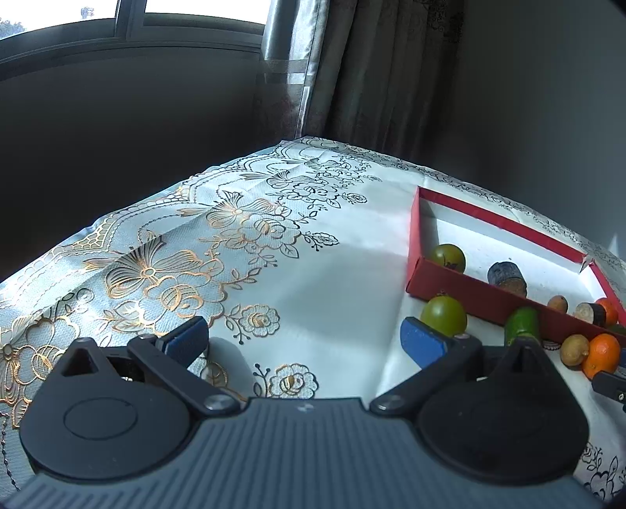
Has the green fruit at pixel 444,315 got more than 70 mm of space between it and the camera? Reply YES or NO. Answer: YES.
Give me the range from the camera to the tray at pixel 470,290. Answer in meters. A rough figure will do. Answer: 0.19 m.
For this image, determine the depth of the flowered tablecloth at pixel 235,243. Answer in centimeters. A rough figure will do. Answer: 24 cm.
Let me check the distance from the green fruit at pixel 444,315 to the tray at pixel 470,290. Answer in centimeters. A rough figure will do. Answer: 5 cm.
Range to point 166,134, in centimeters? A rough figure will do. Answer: 62 cm.
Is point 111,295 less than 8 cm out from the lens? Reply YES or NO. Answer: NO.
